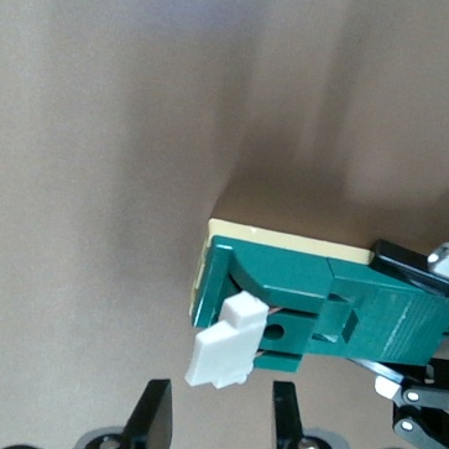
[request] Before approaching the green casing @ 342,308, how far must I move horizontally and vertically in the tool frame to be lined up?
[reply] Right 1.9 inches and up 0.9 inches.
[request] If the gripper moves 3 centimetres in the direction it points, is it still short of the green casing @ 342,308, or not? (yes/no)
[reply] Yes.
